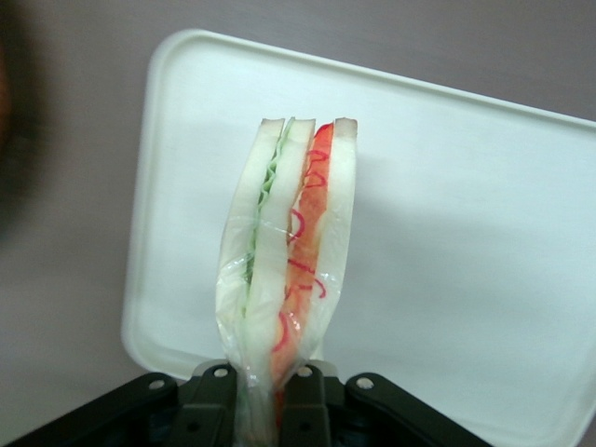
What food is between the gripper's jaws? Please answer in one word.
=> Sandwich
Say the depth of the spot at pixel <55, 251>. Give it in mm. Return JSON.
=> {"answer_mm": 295}
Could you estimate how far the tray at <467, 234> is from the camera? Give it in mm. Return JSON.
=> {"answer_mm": 262}
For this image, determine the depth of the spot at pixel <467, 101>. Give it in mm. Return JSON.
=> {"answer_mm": 240}
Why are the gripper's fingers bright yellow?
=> They aren't; they're black.
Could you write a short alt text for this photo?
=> A black robotic gripper reaches toward a plastic-wrapped sandwich above a white tray on a grey surface.
